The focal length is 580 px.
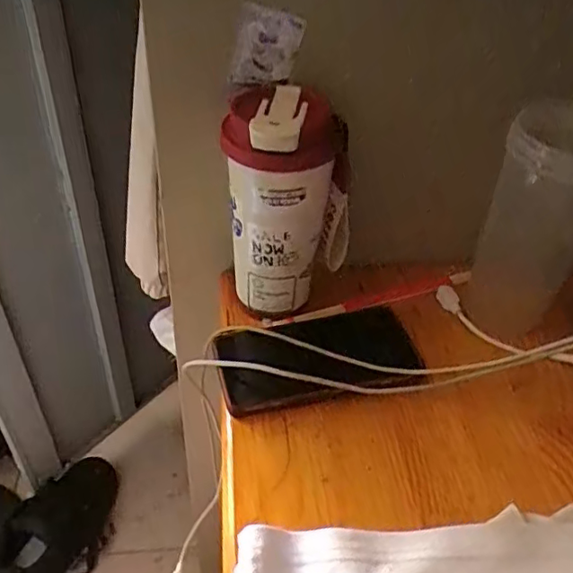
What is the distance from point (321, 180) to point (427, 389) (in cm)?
18.5

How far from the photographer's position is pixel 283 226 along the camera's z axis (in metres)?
0.45

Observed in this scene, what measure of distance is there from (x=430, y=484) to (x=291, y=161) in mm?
252

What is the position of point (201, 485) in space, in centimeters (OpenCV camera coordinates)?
(-18.2, 42.7, 125.0)

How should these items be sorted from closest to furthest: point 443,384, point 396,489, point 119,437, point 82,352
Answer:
point 396,489, point 443,384, point 82,352, point 119,437

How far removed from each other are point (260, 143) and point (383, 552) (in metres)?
0.28

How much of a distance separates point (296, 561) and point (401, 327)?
0.23 metres

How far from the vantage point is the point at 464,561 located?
1.185ft

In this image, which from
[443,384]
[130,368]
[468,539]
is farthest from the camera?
[130,368]

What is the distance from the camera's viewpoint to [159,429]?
4.481ft

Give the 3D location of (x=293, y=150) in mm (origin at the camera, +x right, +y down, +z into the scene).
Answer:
(5, -96, 412)

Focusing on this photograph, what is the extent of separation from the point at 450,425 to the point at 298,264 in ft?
0.57

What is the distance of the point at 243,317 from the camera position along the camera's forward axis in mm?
532

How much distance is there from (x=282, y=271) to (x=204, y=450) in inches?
35.16

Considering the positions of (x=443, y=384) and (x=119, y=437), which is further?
(x=119, y=437)

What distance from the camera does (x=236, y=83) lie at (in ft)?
1.55

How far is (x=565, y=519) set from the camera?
385 millimetres

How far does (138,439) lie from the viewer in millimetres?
1391

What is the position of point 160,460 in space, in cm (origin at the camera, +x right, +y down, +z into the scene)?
(-28.8, 39.7, 133.0)

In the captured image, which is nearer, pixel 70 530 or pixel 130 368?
pixel 70 530

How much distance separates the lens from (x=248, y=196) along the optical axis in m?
0.44

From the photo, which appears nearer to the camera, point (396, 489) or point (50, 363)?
point (396, 489)

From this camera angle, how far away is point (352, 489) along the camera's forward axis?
407mm
